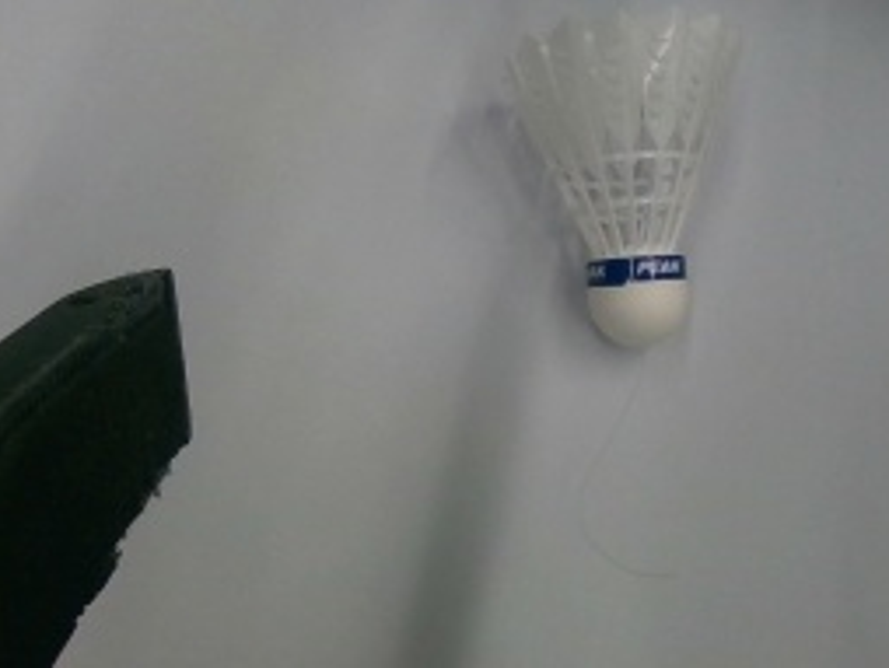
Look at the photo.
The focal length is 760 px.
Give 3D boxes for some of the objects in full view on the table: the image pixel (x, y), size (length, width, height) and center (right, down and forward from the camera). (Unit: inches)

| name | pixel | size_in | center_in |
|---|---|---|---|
| white shuttlecock | [617, 110] | [2.7, 2.0, 2.2] | [1.6, -1.4, 7.4] |

